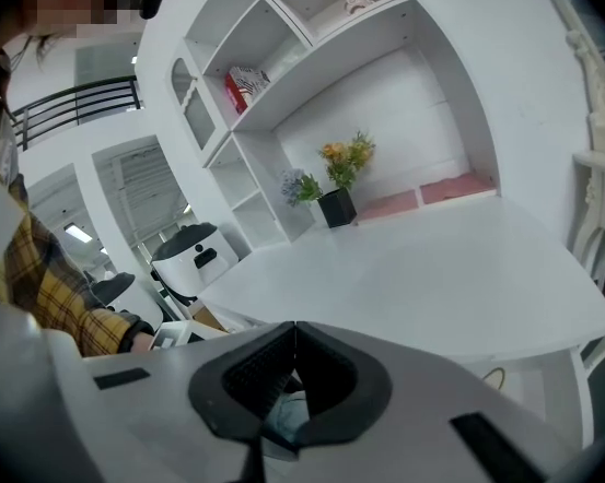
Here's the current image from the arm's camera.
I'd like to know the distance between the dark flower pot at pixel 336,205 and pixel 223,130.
Estimated: 0.504 m.
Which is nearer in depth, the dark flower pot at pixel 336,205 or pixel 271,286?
That would be pixel 271,286.
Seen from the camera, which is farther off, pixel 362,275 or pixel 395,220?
It would be pixel 395,220.
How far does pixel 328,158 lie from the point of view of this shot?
I'd say 0.452 m.
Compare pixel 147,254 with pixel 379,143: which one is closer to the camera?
Pixel 379,143 is the nearer one.
